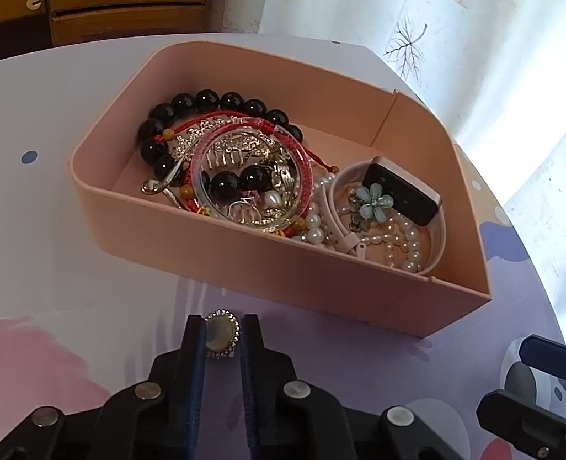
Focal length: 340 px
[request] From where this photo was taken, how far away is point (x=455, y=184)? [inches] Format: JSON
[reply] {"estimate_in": 6.6}
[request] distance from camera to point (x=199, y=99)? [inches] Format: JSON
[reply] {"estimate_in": 7.8}
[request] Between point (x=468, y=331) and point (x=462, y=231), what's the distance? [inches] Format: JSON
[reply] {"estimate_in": 2.6}
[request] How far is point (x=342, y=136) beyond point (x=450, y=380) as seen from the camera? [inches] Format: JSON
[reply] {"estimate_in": 3.0}
